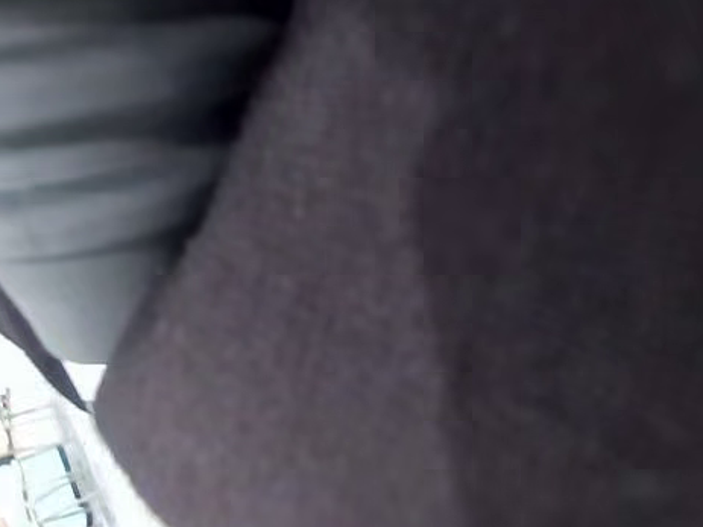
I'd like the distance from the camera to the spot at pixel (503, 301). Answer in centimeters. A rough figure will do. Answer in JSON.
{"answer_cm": 7}
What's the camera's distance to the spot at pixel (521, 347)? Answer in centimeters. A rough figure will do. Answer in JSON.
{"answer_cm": 7}
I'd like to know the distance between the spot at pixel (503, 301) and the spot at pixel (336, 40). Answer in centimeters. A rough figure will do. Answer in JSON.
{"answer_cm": 5}
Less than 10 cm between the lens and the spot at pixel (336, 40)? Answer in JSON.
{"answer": true}
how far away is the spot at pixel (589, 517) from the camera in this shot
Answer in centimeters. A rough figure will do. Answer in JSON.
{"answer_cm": 6}
